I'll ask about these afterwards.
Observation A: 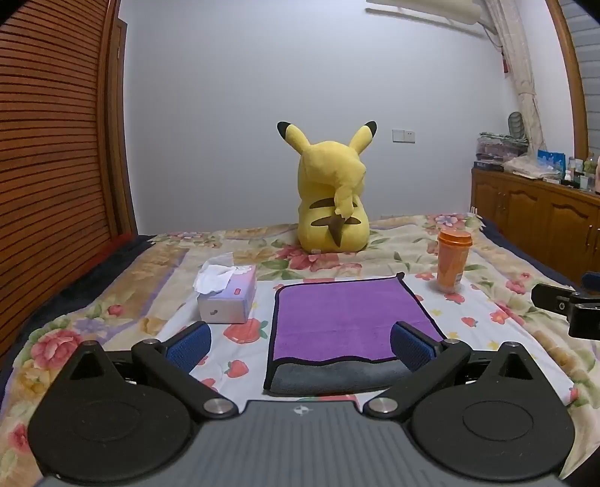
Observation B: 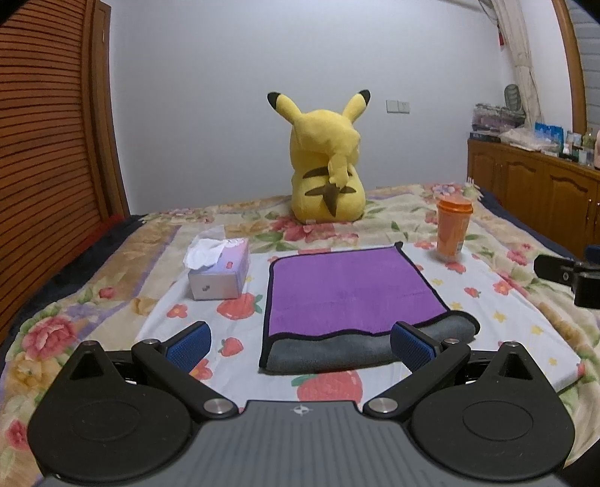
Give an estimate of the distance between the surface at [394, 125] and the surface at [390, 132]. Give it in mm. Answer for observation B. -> Approximately 55 mm.
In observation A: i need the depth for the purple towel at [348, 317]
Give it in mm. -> Roughly 505 mm from the viewpoint.
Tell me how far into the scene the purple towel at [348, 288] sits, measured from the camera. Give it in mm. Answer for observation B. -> I'd say 488 mm.
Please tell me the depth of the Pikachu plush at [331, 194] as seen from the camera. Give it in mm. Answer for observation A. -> It's 840 mm away.
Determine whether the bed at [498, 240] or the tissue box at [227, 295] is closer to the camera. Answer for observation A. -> The tissue box, I think.
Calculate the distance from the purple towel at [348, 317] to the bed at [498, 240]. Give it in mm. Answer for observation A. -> approx 845 mm
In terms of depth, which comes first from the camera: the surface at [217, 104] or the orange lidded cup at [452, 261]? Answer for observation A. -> That's the orange lidded cup at [452, 261].
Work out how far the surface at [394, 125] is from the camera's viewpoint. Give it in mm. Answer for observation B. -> It's 1669 mm away.
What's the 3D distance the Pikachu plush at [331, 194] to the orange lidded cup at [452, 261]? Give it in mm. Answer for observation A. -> Approximately 430 mm.
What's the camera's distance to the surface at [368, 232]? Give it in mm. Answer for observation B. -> Close to 770 mm.
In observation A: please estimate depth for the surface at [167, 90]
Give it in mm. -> Close to 1498 mm.
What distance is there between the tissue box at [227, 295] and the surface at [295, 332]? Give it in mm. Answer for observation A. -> I'd say 139 mm.
